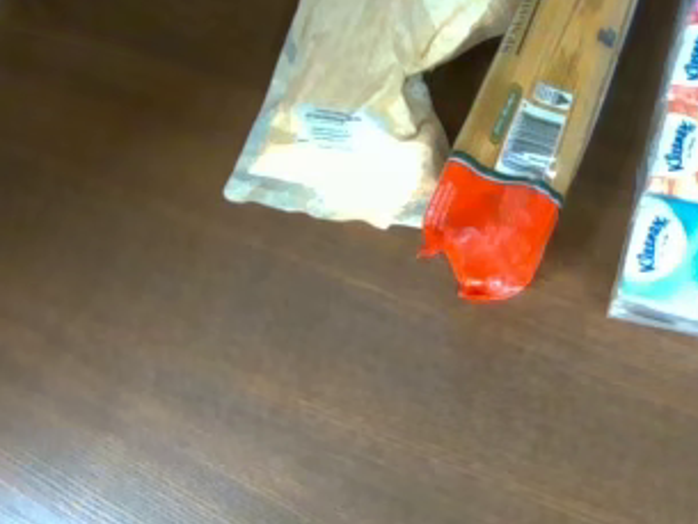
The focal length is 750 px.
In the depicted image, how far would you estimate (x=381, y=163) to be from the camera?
1.352 ft

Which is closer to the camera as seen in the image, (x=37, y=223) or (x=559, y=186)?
(x=559, y=186)

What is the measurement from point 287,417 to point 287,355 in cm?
3.5

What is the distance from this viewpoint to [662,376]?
36.6 cm

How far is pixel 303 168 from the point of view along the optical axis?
1.465 ft

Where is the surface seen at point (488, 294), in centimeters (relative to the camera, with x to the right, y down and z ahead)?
(7.6, 1.7, 39.5)

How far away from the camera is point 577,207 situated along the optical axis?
411 mm

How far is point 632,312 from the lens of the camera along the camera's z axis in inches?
13.88

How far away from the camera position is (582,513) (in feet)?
1.17

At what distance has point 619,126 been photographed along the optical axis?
42.1cm

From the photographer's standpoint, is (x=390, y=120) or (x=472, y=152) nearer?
(x=472, y=152)

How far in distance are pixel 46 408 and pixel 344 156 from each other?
230 mm

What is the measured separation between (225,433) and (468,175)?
195 mm

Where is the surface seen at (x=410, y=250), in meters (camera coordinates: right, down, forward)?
(0.037, -0.007, 0.429)

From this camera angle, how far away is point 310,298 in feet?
1.43

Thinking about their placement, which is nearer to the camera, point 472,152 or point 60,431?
point 472,152

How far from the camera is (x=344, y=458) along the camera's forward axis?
1.306 feet

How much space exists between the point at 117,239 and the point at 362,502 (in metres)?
0.23

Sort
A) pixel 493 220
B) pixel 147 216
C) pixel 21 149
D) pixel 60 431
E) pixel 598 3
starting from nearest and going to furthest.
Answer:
pixel 493 220
pixel 598 3
pixel 60 431
pixel 147 216
pixel 21 149

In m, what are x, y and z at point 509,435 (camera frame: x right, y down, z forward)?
(0.084, 0.091, 0.378)

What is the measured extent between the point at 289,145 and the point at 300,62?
0.182 feet

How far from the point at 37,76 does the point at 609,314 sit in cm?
42.4

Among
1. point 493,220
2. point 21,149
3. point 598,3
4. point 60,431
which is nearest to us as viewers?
point 493,220
